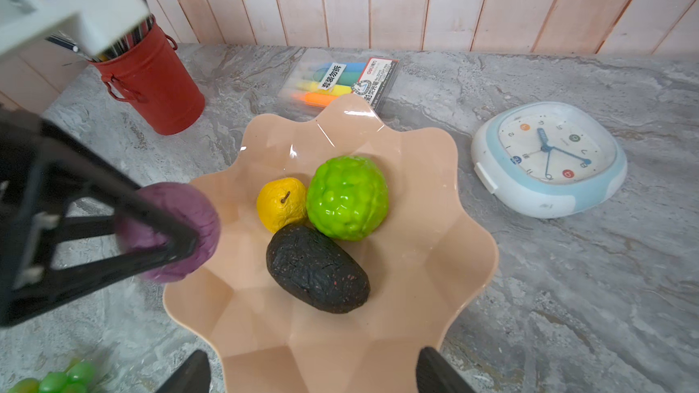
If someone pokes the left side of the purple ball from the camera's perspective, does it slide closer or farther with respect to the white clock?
closer
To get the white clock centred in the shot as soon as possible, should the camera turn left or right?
right
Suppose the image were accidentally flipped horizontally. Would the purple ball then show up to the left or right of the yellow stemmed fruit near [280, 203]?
right
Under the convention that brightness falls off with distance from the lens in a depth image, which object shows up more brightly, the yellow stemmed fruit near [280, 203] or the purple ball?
the purple ball
